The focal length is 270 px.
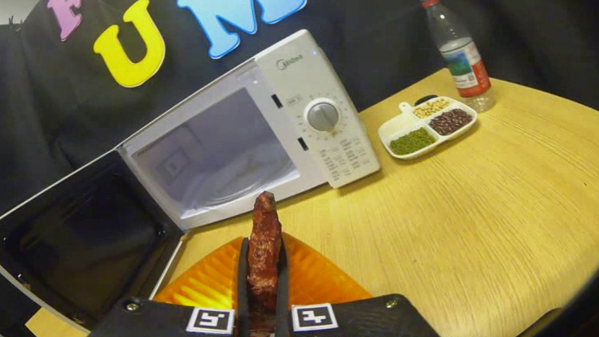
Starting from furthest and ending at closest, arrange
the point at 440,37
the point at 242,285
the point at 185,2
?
the point at 185,2 → the point at 440,37 → the point at 242,285

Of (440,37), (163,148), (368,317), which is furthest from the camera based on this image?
(163,148)

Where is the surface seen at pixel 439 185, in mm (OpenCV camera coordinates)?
(167, 28, 289)

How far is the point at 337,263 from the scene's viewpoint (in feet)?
0.890

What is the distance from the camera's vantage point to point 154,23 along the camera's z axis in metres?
0.649

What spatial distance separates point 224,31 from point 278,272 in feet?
2.539

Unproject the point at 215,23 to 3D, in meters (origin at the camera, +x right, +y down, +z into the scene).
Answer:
(-0.238, -0.486, 0.643)

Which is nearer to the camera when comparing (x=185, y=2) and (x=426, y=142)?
(x=426, y=142)

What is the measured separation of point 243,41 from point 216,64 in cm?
11.7

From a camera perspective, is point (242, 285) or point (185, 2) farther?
point (185, 2)

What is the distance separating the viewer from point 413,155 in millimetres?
354

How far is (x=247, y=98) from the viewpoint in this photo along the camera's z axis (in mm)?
332

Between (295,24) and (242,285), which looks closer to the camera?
(242,285)

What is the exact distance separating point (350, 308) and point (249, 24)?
2.560 ft

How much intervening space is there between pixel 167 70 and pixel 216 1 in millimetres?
302

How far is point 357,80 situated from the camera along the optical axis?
27.21 inches

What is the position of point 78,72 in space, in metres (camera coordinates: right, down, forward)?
(-0.874, -0.412, 0.723)

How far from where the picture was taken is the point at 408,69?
2.180 feet

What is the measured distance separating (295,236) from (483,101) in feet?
1.193

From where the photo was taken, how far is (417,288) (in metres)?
0.191

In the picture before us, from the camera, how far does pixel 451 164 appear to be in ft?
1.001

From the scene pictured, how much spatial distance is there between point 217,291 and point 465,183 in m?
0.281

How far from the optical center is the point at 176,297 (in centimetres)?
8.1
